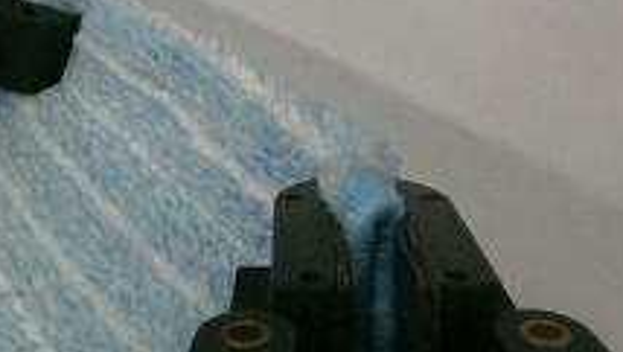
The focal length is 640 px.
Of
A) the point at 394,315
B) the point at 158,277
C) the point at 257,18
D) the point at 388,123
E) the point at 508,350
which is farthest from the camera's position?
the point at 257,18

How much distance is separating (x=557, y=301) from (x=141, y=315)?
7.2 cm

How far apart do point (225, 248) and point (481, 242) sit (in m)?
0.048

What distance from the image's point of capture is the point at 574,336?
0.067 metres

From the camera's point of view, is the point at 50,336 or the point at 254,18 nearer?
the point at 50,336

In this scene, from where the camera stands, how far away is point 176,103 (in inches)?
5.26

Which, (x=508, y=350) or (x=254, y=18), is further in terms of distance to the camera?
(x=254, y=18)

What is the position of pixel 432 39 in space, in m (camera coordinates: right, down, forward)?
(0.027, -0.030, 0.142)

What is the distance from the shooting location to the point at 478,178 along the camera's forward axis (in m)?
0.124

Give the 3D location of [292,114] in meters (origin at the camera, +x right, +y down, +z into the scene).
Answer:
(-0.004, -0.011, 0.117)

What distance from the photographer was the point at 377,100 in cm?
14.1

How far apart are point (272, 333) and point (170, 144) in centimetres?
7.0

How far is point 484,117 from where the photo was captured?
129mm

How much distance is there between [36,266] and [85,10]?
68 mm

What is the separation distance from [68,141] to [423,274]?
98 millimetres

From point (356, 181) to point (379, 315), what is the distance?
0.020 metres

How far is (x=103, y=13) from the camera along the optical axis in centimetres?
15.6

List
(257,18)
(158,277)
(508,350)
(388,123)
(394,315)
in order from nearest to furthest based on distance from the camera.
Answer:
(508,350) → (394,315) → (158,277) → (388,123) → (257,18)

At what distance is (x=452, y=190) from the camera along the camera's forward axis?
125 mm

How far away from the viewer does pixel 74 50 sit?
0.518 ft

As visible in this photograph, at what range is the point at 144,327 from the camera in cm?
10.5

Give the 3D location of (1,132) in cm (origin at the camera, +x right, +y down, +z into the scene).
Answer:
(-7.9, -1.1, 15.9)
